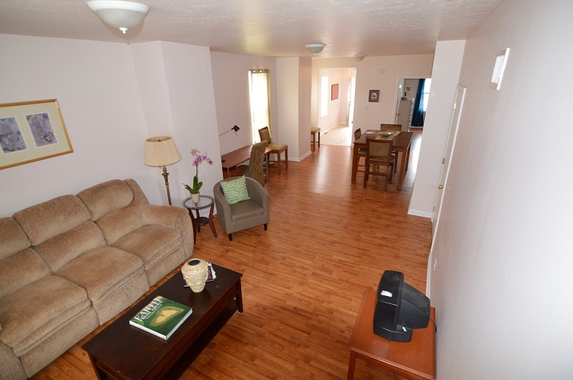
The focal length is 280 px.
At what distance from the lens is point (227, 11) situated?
188 cm

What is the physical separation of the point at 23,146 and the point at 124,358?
7.68 ft

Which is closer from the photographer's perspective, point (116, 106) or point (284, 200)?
point (116, 106)

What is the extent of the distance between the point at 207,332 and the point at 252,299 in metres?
0.60

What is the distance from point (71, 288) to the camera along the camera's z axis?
2.42 meters

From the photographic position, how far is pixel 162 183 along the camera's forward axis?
414cm

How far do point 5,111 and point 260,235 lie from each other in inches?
119

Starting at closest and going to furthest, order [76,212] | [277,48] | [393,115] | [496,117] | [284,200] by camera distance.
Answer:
[496,117] < [76,212] < [277,48] < [284,200] < [393,115]

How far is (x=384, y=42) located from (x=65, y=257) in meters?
4.59

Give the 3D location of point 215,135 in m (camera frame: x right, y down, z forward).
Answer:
(-1.15, -0.88, 4.55)

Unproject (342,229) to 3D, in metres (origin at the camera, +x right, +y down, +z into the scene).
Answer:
(0.84, 0.59, 4.23)

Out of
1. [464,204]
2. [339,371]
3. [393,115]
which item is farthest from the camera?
[393,115]

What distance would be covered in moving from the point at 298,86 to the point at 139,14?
5.48 metres

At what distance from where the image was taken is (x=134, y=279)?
2824 millimetres

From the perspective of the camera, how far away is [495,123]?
1394 mm

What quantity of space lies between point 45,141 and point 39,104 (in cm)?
37

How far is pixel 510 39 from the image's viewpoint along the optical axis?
1365 mm

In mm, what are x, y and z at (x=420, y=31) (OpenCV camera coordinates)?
(1373, -1627, 2893)

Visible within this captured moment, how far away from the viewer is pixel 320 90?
32.2 ft

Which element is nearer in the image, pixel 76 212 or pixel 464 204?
pixel 464 204

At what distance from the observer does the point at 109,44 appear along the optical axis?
11.3 ft

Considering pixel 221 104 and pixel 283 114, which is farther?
pixel 283 114

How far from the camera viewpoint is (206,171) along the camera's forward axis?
4.47 meters
